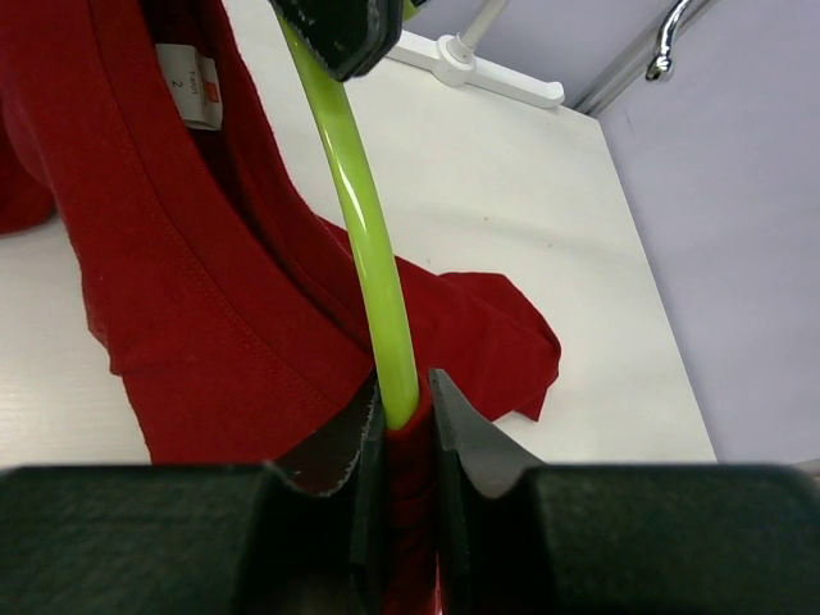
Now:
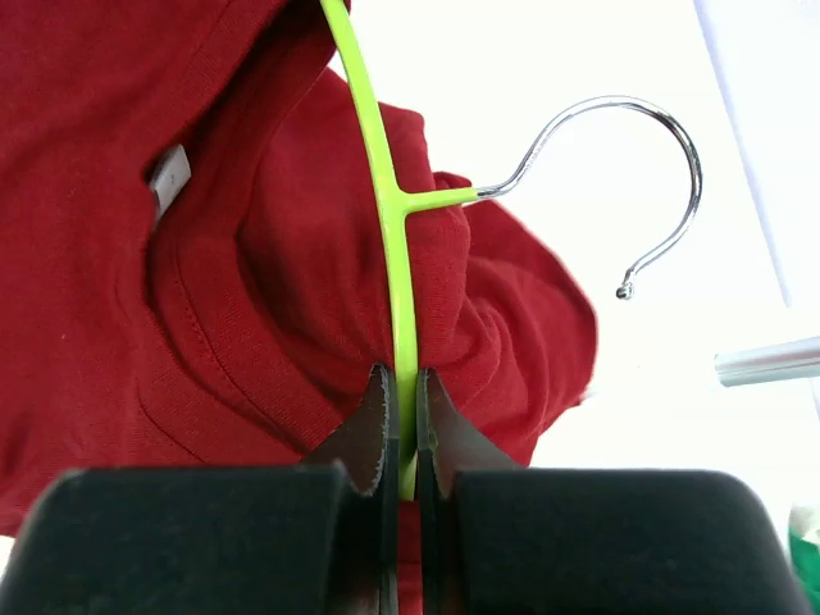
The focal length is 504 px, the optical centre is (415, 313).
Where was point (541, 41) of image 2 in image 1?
[507, 257]
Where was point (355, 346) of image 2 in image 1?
moved
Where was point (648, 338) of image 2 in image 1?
hidden
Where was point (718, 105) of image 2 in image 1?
[659, 308]
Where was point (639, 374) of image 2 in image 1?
hidden
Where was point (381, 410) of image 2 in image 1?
on the gripper
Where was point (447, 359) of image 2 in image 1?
moved
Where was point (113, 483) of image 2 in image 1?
on the gripper
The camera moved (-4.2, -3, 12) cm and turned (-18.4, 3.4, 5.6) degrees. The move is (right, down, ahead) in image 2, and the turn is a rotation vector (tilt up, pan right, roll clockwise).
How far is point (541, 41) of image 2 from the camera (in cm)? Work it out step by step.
Same point in image 1: (507, 257)
Lens distortion: small
Without the rotation = (507, 257) rotated by (18.4, -3.4, -5.6) degrees = (469, 74)
Shift in x = 469 - 541 = -72 px
Pixels from centre = 469 - 415 = 54 px
Depth = (focal length × move right - pixels from centre × move ahead) / shift = (504 × (-4.2) - 54 × 12) / (-72) = (-2116.8 - 648) / (-72) = -2764.8 / (-72) = 38.4 cm
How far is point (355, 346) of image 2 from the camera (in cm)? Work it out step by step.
Same point in image 1: it moved, so can't triangulate
Depth ≈ 14.4 cm
